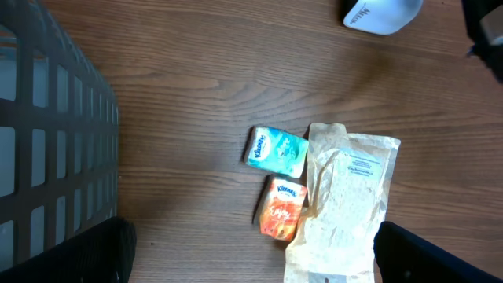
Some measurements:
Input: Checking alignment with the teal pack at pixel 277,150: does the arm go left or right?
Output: right
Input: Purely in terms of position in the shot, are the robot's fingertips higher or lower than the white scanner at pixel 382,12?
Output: lower
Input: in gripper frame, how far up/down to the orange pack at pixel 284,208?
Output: 15 cm down
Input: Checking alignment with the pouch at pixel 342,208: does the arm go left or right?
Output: right
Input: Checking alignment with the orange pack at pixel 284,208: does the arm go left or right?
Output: right
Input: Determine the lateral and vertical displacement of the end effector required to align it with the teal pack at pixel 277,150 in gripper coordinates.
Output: 3 cm right and 8 cm down
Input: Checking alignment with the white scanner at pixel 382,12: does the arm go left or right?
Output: right
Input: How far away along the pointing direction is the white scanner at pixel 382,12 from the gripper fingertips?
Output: 31 cm
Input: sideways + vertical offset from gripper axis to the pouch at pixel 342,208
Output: 12 cm right and 16 cm down
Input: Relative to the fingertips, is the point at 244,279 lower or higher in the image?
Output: lower
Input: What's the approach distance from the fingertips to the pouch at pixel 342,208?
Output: 19 cm
